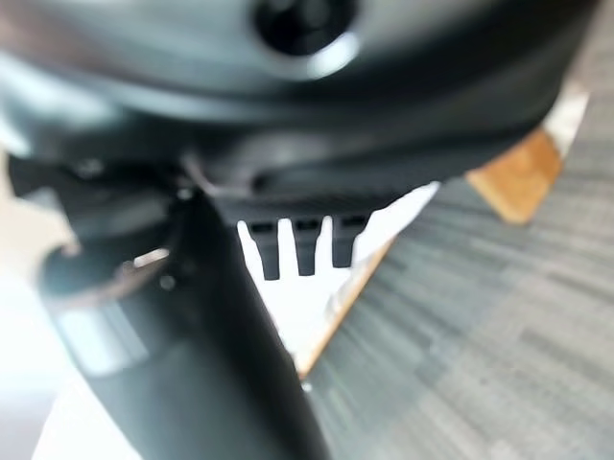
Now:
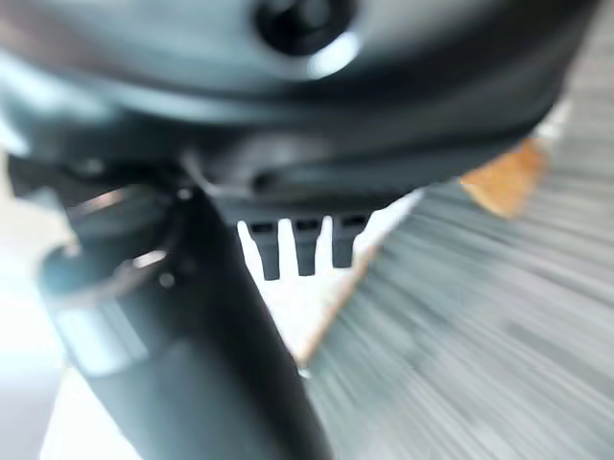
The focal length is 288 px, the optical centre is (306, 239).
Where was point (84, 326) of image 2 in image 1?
moved
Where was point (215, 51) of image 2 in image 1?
moved
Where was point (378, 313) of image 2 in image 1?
[385, 325]
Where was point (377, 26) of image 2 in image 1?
moved
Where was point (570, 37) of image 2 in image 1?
on the gripper
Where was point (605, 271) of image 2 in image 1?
out of view
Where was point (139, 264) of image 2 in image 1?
moved
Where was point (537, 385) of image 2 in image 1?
[562, 402]
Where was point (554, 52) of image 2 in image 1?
on the gripper
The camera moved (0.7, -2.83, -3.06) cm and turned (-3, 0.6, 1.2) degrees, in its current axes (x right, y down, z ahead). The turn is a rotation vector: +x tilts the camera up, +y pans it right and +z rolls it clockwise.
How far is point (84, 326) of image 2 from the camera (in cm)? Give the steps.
In image 1: it moved, so can't triangulate
Depth by eye ≈ 5.3 cm
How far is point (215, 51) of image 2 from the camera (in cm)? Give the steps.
In image 1: it moved, so can't triangulate
Depth by eye ≈ 4.6 cm
